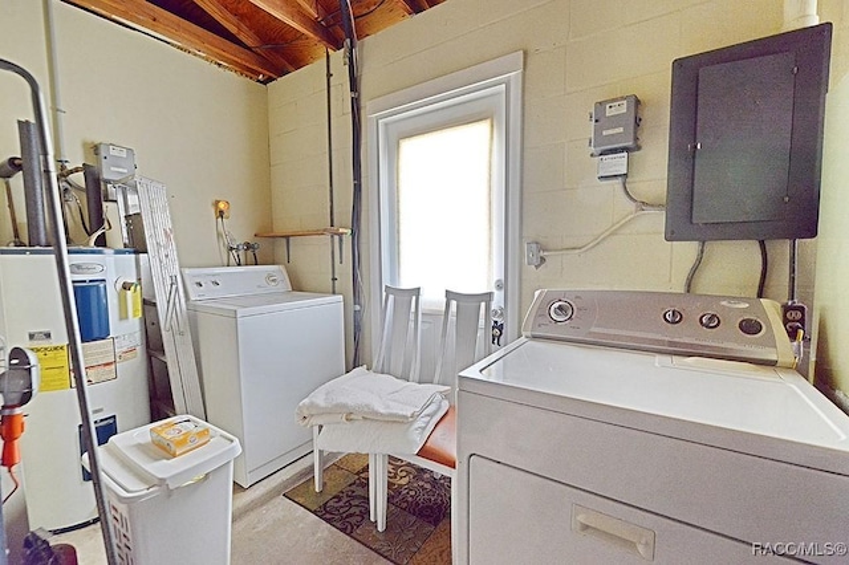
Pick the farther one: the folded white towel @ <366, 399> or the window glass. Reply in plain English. That's the window glass.
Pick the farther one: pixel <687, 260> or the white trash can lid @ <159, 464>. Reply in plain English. That's pixel <687, 260>.
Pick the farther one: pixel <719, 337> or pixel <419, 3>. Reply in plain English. That's pixel <419, 3>.
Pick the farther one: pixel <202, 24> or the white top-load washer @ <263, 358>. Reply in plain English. That's pixel <202, 24>.
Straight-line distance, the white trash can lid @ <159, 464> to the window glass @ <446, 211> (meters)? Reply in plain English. 1.63 m or so.
